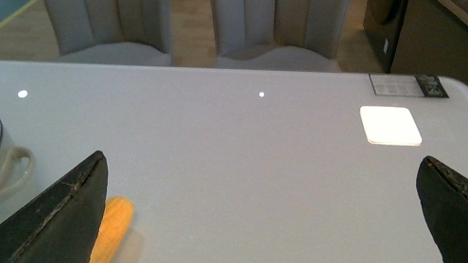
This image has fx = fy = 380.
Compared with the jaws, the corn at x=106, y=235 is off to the left.
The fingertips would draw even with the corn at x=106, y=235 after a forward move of 21 cm.
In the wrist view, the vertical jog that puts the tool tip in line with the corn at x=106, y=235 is 29 cm down.
